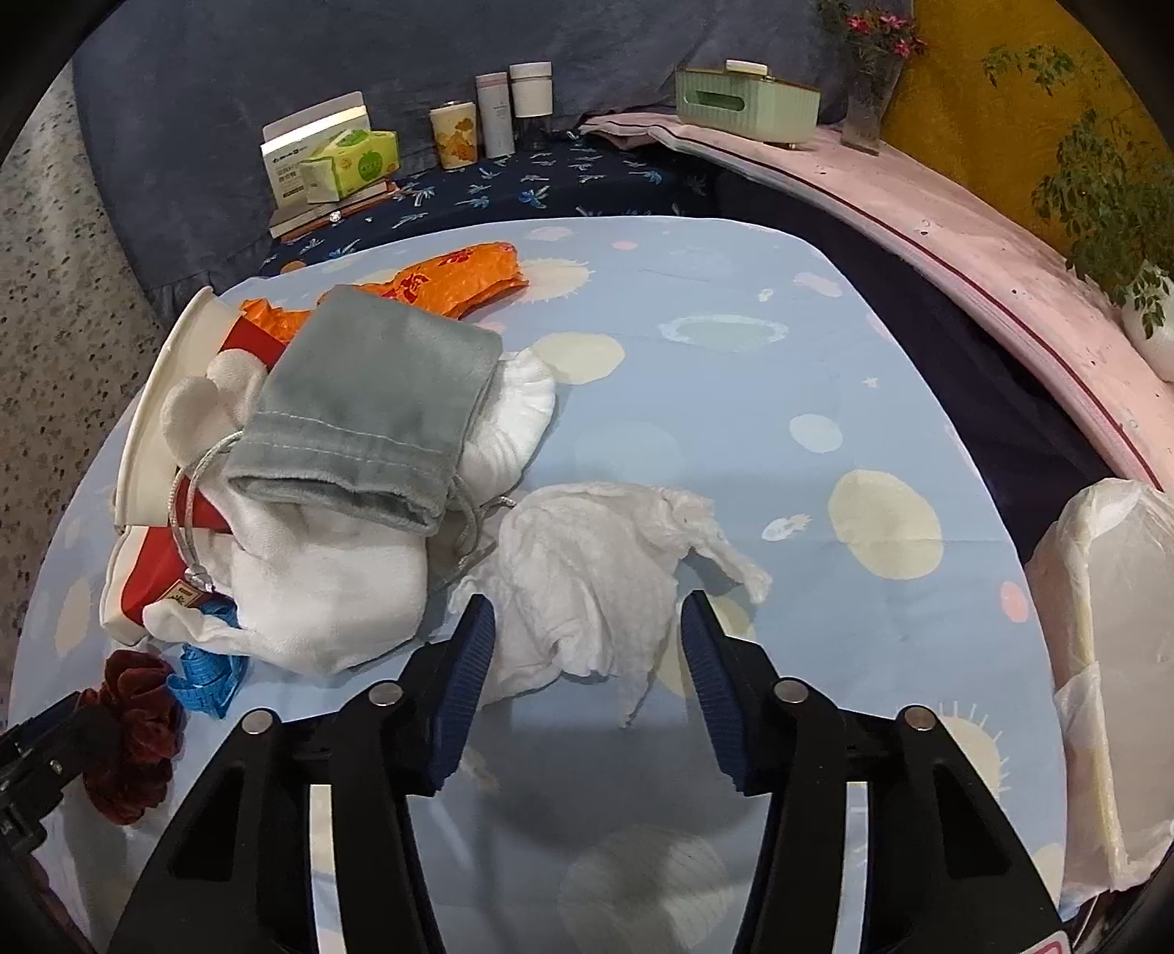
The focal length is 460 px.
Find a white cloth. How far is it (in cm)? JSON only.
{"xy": [580, 588], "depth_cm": 11.8}
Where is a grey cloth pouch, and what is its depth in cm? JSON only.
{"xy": [368, 402], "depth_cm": 12.9}
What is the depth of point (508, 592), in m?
0.121
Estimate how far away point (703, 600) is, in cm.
10.9
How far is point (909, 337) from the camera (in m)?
0.453
